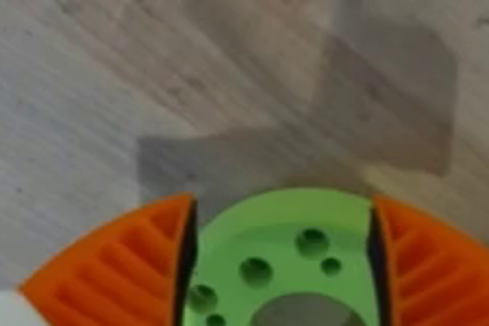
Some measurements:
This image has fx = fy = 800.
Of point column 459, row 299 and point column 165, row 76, point column 459, row 299 is higher.
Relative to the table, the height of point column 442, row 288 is 11.6 centimetres.
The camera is 21.6 centimetres above the table.
